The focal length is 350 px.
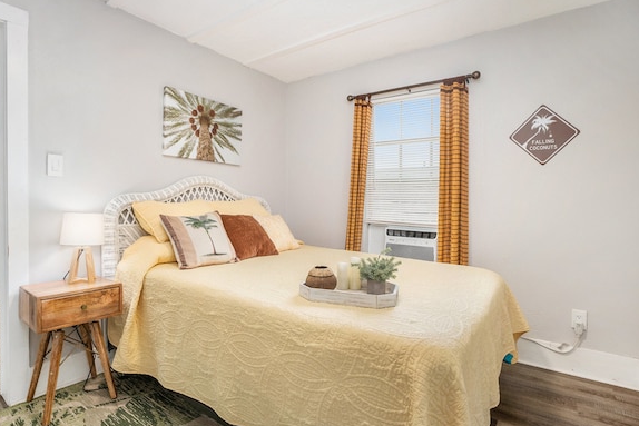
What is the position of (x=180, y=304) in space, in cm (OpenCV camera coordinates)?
(-73, 48, 182)

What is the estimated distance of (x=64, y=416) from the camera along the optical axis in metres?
1.85

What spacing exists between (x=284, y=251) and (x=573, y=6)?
2766 millimetres

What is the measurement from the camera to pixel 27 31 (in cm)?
198

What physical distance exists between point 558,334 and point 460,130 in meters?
1.69

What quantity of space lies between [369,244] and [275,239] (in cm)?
111

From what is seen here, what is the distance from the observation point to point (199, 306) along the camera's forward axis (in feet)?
5.70

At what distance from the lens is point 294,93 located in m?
4.00

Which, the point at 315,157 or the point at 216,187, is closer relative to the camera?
the point at 216,187

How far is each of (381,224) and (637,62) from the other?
216 centimetres

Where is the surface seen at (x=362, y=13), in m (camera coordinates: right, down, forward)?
(0.31, -1.47, 2.56)

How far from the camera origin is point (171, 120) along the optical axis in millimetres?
2799

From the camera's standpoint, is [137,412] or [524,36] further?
[524,36]

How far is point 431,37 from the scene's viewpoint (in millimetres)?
2933

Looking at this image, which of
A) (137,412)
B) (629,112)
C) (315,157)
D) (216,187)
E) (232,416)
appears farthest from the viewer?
(315,157)

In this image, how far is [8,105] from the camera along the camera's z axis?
6.27 ft

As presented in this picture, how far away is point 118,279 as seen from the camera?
219cm

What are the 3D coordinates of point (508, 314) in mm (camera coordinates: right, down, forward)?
(1087, 584, 2074)

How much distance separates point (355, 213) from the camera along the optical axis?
3449 millimetres

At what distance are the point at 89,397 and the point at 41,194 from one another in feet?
4.14

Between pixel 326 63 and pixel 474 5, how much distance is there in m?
1.45

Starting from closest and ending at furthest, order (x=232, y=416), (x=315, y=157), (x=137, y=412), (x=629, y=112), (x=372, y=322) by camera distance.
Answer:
(x=372, y=322), (x=232, y=416), (x=137, y=412), (x=629, y=112), (x=315, y=157)

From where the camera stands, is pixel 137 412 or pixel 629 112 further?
pixel 629 112
